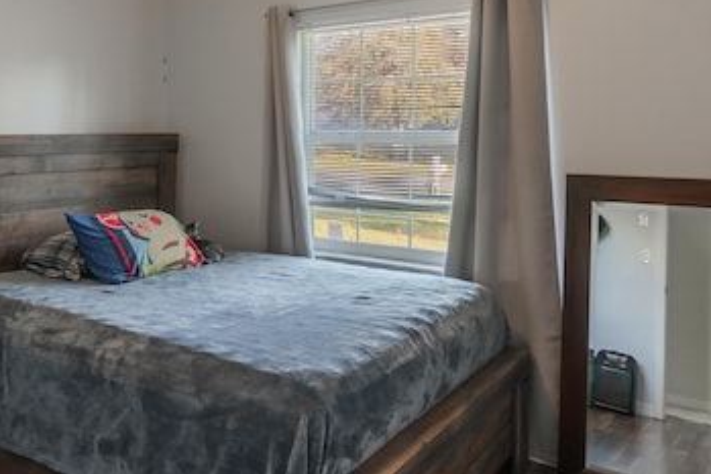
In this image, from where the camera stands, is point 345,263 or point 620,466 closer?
point 620,466

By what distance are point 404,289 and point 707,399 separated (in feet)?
3.88

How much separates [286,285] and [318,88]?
1233 millimetres

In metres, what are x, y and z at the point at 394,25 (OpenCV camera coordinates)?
(0.19, -1.07, 3.29)

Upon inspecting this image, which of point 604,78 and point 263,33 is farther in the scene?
point 263,33

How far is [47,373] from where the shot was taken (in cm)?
222

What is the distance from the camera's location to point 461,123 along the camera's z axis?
9.93 ft

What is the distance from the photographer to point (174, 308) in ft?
8.06

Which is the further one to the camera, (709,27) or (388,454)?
(709,27)

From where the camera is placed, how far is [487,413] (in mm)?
2629

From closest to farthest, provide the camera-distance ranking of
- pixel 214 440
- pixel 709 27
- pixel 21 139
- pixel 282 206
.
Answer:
pixel 214 440 < pixel 709 27 < pixel 21 139 < pixel 282 206

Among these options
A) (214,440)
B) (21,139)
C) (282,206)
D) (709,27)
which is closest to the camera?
(214,440)

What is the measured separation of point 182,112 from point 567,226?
2326mm

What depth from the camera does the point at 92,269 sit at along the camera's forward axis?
2861 millimetres

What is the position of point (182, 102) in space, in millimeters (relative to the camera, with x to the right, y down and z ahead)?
(-1066, -825, 3934)

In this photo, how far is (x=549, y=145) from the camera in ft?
9.39

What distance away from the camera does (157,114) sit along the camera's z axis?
12.9 feet

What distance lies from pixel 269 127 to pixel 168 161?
0.74 meters

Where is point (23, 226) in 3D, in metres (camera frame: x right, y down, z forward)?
(-1.61, -0.05, 3.09)

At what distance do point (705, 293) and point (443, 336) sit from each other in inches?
41.0

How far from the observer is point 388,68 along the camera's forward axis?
3.34m

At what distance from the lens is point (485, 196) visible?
299cm

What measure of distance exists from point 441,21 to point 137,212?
5.81 ft
